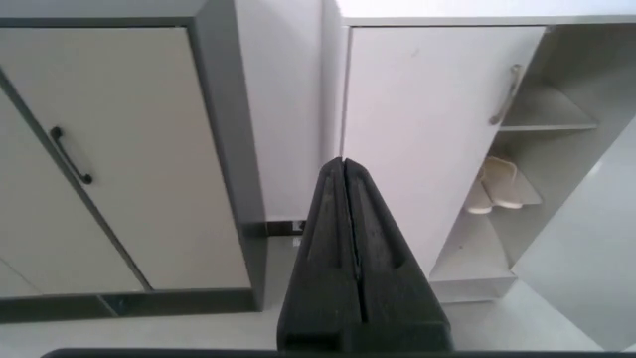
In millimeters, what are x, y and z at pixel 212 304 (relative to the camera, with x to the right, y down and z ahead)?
(-252, 299, 813)

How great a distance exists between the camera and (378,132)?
452mm

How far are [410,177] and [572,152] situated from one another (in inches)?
13.48

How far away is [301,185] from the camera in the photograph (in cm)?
89.3

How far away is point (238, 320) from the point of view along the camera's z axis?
845mm

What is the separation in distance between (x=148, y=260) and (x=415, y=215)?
1.722 feet

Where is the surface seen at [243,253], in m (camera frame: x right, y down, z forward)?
(-0.138, 0.135, 0.642)

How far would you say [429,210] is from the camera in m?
0.591

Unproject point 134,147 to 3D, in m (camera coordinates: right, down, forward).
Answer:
(-0.250, -0.050, 0.458)

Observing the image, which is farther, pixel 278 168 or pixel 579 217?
pixel 278 168

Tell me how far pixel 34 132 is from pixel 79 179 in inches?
3.41

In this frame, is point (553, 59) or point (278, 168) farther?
point (278, 168)

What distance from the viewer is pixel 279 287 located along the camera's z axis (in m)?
0.907

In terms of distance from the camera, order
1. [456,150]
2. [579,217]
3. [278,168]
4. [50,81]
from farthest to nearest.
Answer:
[278,168] > [579,217] > [456,150] > [50,81]

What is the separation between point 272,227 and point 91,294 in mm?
475

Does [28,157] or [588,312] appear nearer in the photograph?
[28,157]

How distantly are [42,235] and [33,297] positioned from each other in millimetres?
285

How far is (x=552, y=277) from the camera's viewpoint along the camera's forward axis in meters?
0.711

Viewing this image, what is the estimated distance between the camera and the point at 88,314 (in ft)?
2.715

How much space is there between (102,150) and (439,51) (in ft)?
1.513

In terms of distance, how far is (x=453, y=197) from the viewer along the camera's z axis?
0.571 meters

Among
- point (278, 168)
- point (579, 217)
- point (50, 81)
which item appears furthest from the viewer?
point (278, 168)

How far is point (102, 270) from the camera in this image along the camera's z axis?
683 millimetres
